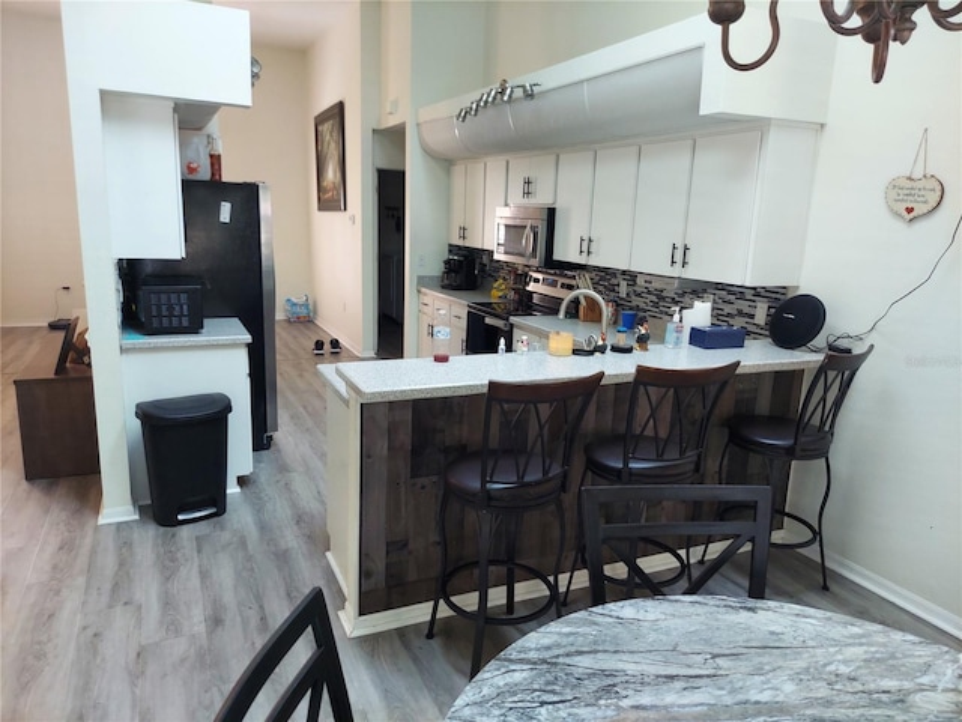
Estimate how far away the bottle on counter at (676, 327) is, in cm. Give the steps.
Opposite edges: (678, 307), (672, 348)
Real span ~ 19.6 cm
Span in pixels = sqrt((678 - 672)**2 + (348 - 307)**2) = 41 px
Focal length ~ 650 px
Distance = focal length * real span / span in pixels = 650 * 19.6 / 41 = 310.7 cm
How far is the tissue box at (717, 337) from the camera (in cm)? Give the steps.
Opposite edges: (689, 337), (746, 337)
Real span ~ 26.5 cm
Span in pixels = 746 - 689 = 57 px
Distance = focal length * real span / span in pixels = 650 * 26.5 / 57 = 302.2 cm
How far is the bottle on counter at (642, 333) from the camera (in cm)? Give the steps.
Opposite edges: (643, 315), (642, 351)
Real span ~ 16.3 cm
Span in pixels = sqrt((643 - 642)**2 + (351 - 315)**2) = 36 px
Distance = focal length * real span / span in pixels = 650 * 16.3 / 36 = 294.3 cm
